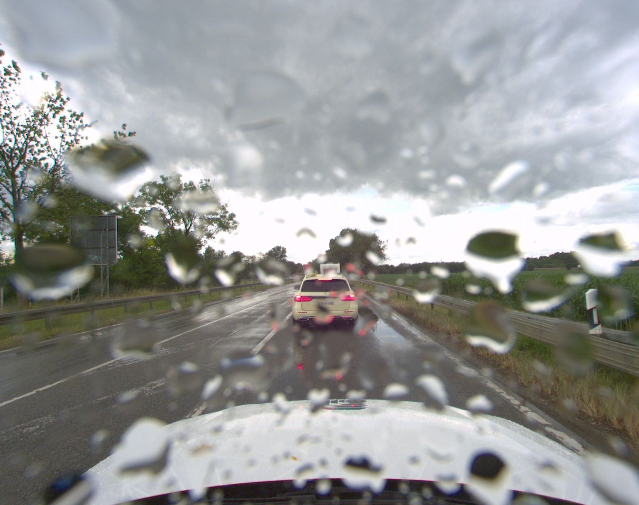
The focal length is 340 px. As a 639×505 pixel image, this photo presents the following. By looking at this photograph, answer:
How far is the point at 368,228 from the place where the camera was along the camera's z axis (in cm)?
7003

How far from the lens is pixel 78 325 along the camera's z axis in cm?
1195

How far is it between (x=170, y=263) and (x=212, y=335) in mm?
47664

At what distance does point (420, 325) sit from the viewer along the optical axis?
933 cm

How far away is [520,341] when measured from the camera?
5958mm

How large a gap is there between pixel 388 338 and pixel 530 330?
9.62 feet

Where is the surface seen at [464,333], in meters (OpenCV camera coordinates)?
(3.04, 1.67, 6.99)

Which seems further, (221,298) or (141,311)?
(221,298)

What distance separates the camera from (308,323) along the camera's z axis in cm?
868

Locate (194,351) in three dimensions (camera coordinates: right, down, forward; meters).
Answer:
(-2.48, 1.94, 6.85)

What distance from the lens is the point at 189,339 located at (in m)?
8.32

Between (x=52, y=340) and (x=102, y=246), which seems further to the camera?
(x=102, y=246)

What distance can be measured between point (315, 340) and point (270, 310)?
6.88 meters

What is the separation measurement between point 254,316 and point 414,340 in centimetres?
670

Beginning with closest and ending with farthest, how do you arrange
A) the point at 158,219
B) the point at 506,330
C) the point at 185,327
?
the point at 506,330
the point at 185,327
the point at 158,219

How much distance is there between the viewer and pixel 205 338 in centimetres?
830

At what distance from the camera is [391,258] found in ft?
227

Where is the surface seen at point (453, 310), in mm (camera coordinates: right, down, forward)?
(4022, 1722, 10100)

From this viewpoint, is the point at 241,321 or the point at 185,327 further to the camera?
the point at 241,321

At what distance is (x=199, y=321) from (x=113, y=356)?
4.73 meters

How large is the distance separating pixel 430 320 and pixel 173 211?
2752 cm

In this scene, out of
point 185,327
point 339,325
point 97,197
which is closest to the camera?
point 339,325

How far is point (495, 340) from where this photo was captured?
249 inches
